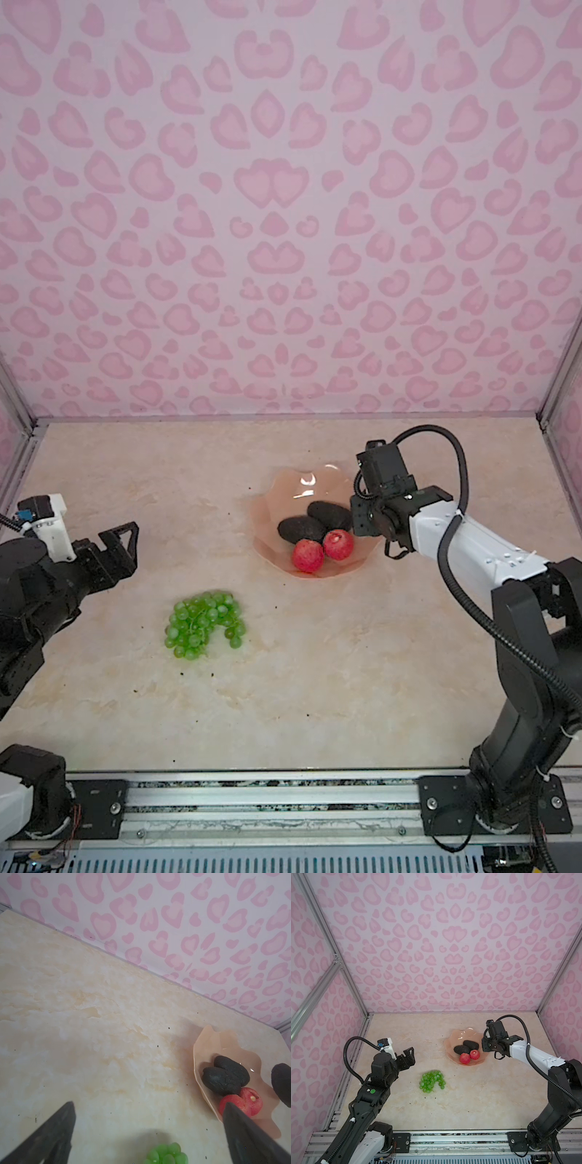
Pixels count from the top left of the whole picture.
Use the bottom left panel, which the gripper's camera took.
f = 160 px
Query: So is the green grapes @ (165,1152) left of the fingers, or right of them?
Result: right
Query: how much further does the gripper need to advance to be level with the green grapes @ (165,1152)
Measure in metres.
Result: 0.071 metres
